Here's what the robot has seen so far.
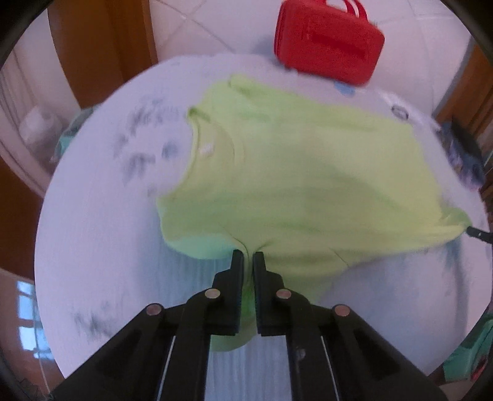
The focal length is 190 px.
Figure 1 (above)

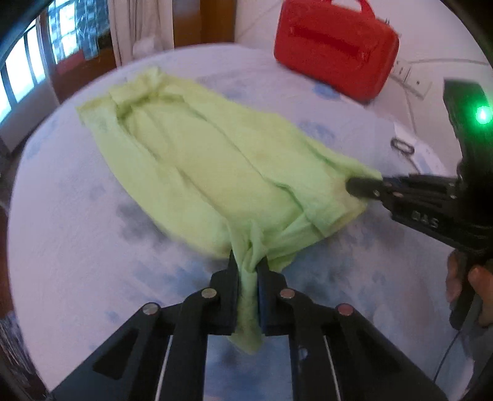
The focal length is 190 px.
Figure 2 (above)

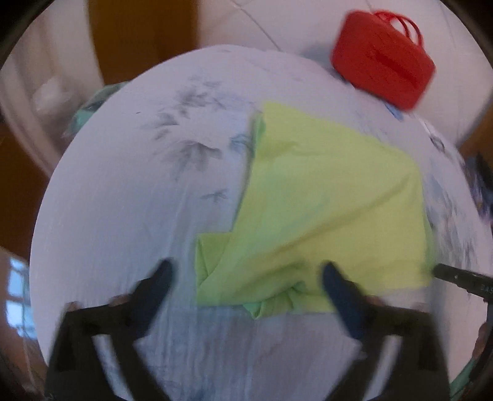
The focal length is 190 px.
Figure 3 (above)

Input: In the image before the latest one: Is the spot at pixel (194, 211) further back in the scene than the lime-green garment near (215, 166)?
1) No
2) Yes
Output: 1)
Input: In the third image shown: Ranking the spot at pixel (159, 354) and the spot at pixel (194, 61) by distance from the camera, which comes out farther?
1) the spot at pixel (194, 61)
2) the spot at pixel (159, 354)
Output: 1)
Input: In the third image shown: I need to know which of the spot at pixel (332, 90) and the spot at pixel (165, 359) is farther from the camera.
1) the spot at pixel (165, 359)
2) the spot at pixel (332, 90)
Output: 2)
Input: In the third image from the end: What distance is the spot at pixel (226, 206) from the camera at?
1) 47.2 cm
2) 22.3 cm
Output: 2)
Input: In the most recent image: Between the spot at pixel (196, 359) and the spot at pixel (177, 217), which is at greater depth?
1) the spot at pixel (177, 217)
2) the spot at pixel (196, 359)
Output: 1)
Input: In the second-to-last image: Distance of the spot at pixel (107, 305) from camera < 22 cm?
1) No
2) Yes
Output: 2)
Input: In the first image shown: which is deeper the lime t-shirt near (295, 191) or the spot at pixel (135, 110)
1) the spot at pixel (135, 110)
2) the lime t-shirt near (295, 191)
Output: 1)
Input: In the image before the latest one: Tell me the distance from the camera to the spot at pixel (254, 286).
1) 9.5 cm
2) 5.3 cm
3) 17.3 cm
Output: 1)
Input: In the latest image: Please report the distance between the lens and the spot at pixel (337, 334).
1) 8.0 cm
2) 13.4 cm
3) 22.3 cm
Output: 2)
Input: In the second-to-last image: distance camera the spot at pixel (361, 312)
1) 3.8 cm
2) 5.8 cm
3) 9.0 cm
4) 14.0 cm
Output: 4)
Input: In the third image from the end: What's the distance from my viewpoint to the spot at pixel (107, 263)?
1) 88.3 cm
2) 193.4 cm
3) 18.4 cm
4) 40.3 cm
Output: 3)
